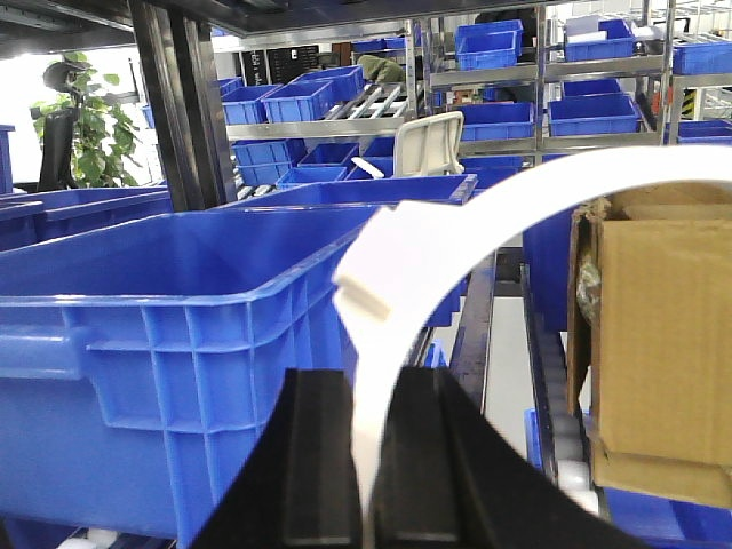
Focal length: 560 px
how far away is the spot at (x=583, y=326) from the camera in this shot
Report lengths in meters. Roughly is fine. 0.41 m
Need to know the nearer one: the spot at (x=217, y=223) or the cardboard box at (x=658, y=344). the cardboard box at (x=658, y=344)
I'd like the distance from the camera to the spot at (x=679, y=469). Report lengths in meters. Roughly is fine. 0.38 m
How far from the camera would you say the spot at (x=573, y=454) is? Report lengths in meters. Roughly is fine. 0.45 m
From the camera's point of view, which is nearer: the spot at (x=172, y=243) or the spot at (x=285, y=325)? the spot at (x=285, y=325)
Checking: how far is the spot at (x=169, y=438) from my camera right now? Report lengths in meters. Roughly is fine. 0.34 m
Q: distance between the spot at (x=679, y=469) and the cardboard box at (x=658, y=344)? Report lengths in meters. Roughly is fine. 0.09 m
